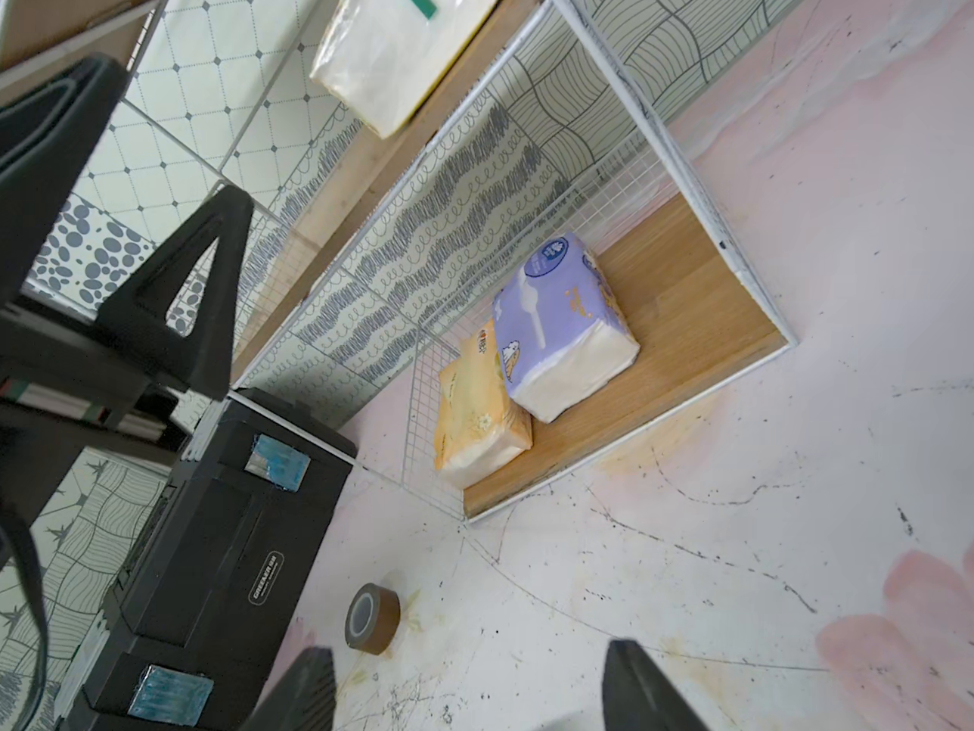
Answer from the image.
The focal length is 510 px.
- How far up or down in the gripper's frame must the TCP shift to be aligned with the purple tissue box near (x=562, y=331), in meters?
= 0.054 down
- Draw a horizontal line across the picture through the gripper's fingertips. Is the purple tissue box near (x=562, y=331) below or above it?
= above
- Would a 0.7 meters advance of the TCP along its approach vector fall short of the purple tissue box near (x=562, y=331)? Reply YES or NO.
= NO
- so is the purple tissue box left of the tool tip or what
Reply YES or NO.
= NO
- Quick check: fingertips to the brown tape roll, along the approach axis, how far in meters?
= 0.272
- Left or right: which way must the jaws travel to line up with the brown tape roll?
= left
